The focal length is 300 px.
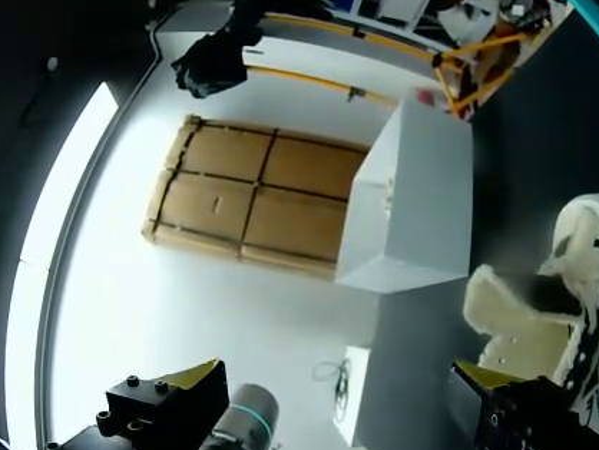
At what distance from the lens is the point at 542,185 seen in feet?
0.89

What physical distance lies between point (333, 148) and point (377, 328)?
124.6 cm

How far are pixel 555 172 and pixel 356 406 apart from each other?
46.71 inches

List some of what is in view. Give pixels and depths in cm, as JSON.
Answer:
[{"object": "shoe", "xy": [589, 298], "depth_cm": 11.8}, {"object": "white shoebox", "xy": [410, 199], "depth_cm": 41.8}]

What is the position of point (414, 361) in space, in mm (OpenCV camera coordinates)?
(208, 249, 483)

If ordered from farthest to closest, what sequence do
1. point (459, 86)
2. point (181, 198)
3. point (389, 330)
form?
point (459, 86) → point (181, 198) → point (389, 330)

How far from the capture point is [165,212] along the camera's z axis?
1590 mm

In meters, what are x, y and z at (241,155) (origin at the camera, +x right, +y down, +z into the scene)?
(-0.342, -0.406, 1.713)

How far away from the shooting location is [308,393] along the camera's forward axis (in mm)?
1431

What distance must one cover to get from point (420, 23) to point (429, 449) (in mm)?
2629

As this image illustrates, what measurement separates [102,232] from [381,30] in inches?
92.84

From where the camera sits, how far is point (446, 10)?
5.418 feet

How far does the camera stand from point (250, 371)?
1.45m

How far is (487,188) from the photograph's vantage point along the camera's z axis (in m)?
0.39

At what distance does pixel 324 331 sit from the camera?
153.3 centimetres

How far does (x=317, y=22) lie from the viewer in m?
1.64

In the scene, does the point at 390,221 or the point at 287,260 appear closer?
the point at 390,221

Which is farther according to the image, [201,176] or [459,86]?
[459,86]
